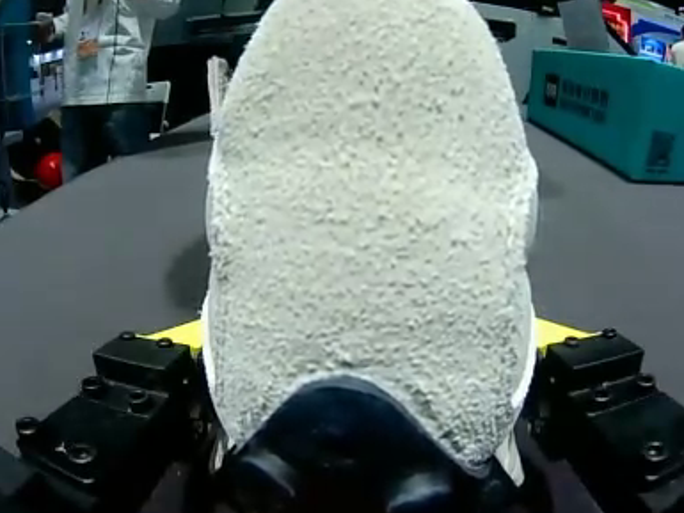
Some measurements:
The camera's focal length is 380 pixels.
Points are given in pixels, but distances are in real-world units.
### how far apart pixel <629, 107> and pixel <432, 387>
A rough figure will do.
around 43 centimeters

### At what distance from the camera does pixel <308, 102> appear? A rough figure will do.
around 7 centimeters

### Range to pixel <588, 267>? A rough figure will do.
around 20 centimeters

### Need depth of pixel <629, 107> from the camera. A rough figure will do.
around 31 centimeters

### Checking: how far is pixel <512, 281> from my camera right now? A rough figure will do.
around 7 centimeters

